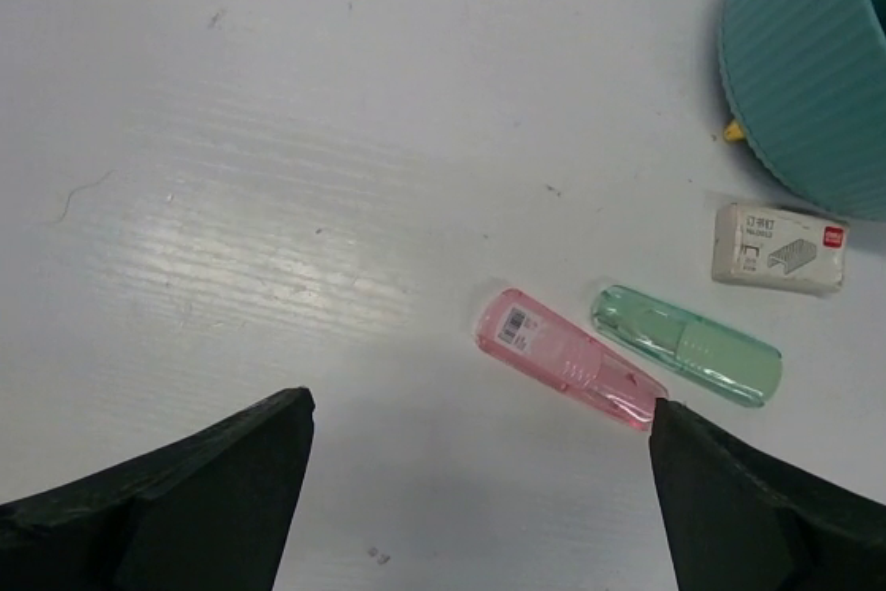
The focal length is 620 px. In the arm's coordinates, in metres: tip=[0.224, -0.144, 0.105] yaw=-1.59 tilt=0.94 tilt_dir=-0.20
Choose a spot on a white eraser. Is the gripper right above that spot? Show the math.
White eraser: at (775, 247)
Where the gripper would land: (431, 392)
Gap right in the image ≈ 0.140 m
Gap up in the image ≈ 0.059 m
Image right, in the arm's axes = (cos(yaw), sin(yaw)) = (cos(-1.59), sin(-1.59)) = (-0.019, -1.000)
Image up, in the arm's axes = (-sin(yaw), cos(yaw)) = (1.000, -0.019)
Move = gap right * image right + gap up * image up = 0.140 * (-0.019, -1.000) + 0.059 * (1.000, -0.019) = (0.056, -0.141) m
Goal = tip + move = (0.224, -0.144) + (0.056, -0.141) = (0.280, -0.285) m
Length of the move = sqrt(0.056^2 + (-0.141)^2) = 0.152 m
Lined up (within 0.02 m)? 0.152 >= 0.02, so no
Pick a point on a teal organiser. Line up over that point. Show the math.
Teal organiser: at (867, 61)
Where the gripper would land: (431, 392)
Gap right in the image ≈ 0.118 m
Gap up in the image ≈ 0.101 m
Image right, in the arm's axes = (cos(yaw), sin(yaw)) = (cos(-1.59), sin(-1.59)) = (-0.019, -1.000)
Image up, in the arm's axes = (-sin(yaw), cos(yaw)) = (1.000, -0.019)
Move = gap right * image right + gap up * image up = 0.118 * (-0.019, -1.000) + 0.101 * (1.000, -0.019) = (0.099, -0.120) m
Goal = tip + move = (0.224, -0.144) + (0.099, -0.120) = (0.323, -0.264) m
Length of the move = sqrt(0.099^2 + (-0.120)^2) = 0.156 m
Lined up before moving (within 0.02 m)? 0.156 >= 0.02, so no
